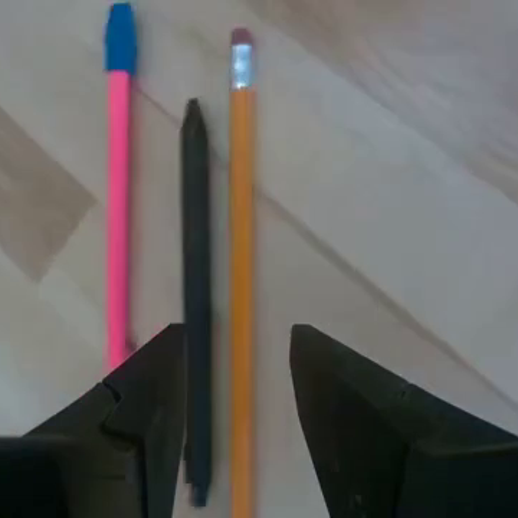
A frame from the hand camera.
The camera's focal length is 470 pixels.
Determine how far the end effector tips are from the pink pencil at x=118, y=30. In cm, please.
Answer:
12.4
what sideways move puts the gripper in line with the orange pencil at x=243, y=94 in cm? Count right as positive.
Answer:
0.6
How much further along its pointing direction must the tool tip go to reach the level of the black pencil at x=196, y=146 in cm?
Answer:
7.2
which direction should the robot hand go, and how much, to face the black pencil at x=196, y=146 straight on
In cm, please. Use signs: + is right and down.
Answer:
[-1.0, -3.6]
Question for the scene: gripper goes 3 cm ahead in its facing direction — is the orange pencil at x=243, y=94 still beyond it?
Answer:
yep
